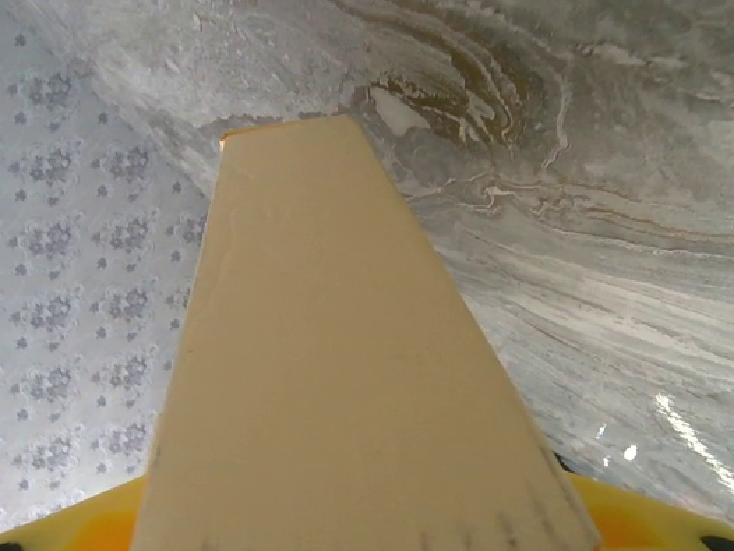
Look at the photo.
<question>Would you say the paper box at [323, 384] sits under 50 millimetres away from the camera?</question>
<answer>No.</answer>
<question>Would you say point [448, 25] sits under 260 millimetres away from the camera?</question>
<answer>Yes.</answer>
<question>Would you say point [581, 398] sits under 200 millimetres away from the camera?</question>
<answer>No.</answer>
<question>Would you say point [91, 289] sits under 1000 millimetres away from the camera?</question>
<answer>Yes.</answer>
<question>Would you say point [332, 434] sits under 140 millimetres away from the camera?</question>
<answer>Yes.</answer>
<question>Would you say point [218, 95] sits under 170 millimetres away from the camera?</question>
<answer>No.</answer>
